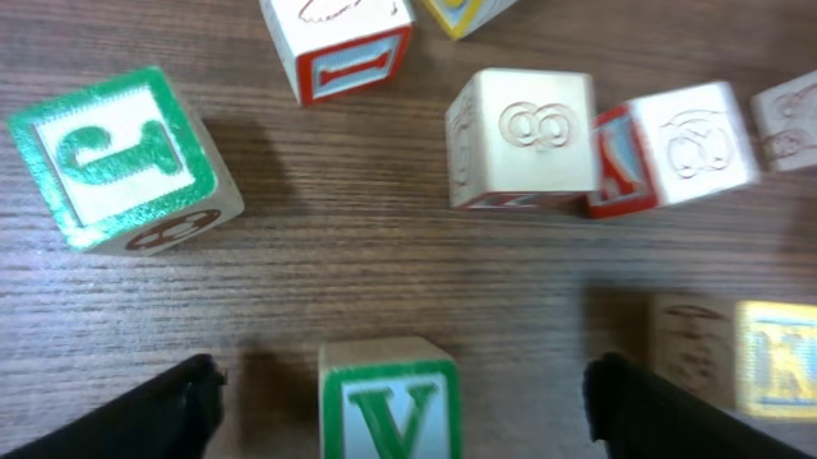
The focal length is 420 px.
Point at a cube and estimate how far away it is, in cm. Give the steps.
Pixel: (389, 386)
Opposite edges: (319, 397), (458, 397)
Apparent size = 458 - 319 = 139 px
Real size ≈ 2.8 cm
Distance from the camera = focal length × real size / apparent size = 420 × 2.8 / 139 = 8.5 cm
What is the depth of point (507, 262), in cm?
12.4
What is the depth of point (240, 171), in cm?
11.1
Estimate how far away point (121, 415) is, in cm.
6.5
